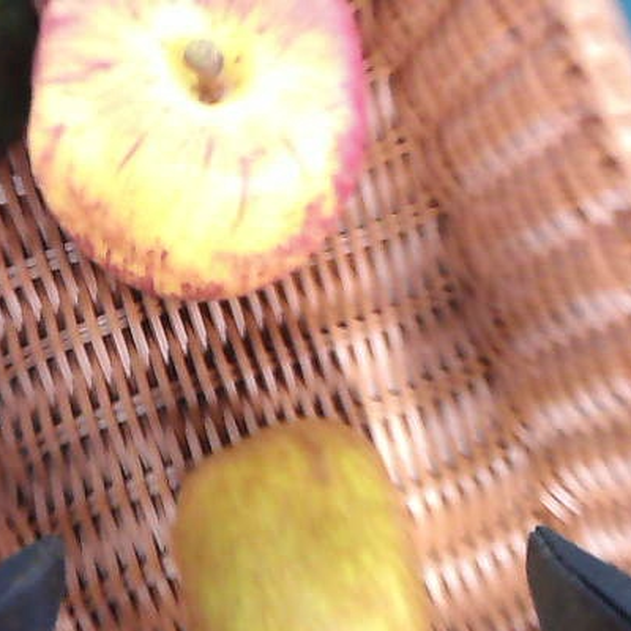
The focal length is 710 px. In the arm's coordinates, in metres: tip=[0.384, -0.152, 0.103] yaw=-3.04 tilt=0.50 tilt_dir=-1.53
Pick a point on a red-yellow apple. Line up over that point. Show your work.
Red-yellow apple: at (196, 133)
Spot straight below the gripper: (302, 544)
Offset right in the picture ≈ -0.019 m
Offset up in the picture ≈ 0.073 m
Picture right, in the arm's axes = (cos(yaw), sin(yaw)) = (cos(-3.04), sin(-3.04)) = (-0.995, -0.101)
Picture up, in the arm's axes = (-sin(yaw), cos(yaw)) = (0.101, -0.995)
Move = offset right · picture right + offset up · picture up = -0.019 · (-0.995, -0.101) + 0.073 · (0.101, -0.995) = (0.026, -0.071) m
Target = tip + move = (0.384, -0.152) + (0.026, -0.071) = (0.410, -0.223) m
Distance to move = √(0.026² + (-0.071)²) = 0.076 m
Already lined up (within 0.02 m)? 0.076 ≥ 0.02, so no
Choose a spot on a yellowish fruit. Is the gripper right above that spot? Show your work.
Yellowish fruit: at (302, 586)
Spot straight below the gripper: (302, 544)
Offset right in the picture ≈ 0.000 m
Offset up in the picture ≈ -0.008 m
Picture right, in the arm's axes = (cos(yaw), sin(yaw)) = (cos(-3.04), sin(-3.04)) = (-0.995, -0.101)
Picture up, in the arm's axes = (-sin(yaw), cos(yaw)) = (0.101, -0.995)
Move = offset right · picture right + offset up · picture up = 0.000 · (-0.995, -0.101) + (-0.008) · (0.101, -0.995) = (-0.001, 0.008) m
Target = tip + move = (0.384, -0.152) + (-0.001, 0.008) = (0.383, -0.144) m
Distance to move = √((-0.001)² + 0.008²) = 0.008 m
Lined up (within 0.02 m)? 0.008 < 0.02, so yes
